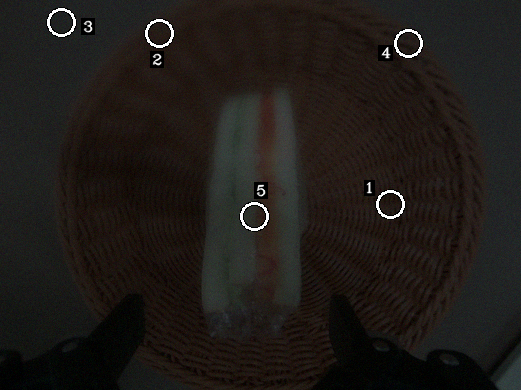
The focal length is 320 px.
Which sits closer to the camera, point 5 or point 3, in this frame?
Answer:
point 5
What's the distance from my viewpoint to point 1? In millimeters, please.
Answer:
255 mm
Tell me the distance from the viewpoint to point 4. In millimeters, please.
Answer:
191 mm
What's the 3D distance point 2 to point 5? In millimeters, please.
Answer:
128 mm
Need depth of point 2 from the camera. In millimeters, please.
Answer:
191 mm
